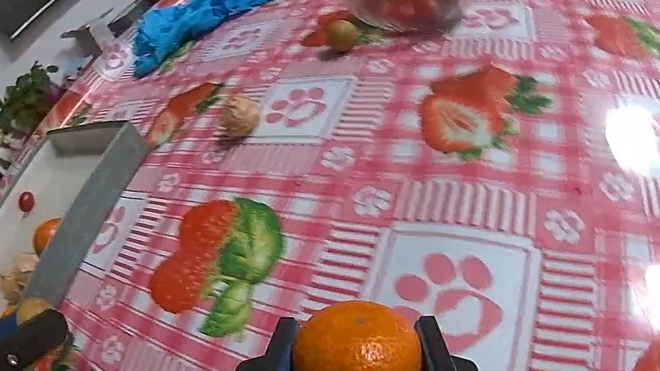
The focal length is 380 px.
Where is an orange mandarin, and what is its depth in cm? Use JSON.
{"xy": [357, 360], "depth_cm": 9.5}
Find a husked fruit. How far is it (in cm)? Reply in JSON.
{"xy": [240, 114], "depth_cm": 23.7}
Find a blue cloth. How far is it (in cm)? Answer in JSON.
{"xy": [191, 15], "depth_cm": 39.3}
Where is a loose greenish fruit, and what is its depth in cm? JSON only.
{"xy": [342, 33], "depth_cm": 26.9}
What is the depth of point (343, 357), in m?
0.10
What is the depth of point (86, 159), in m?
0.32
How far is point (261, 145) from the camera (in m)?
0.24
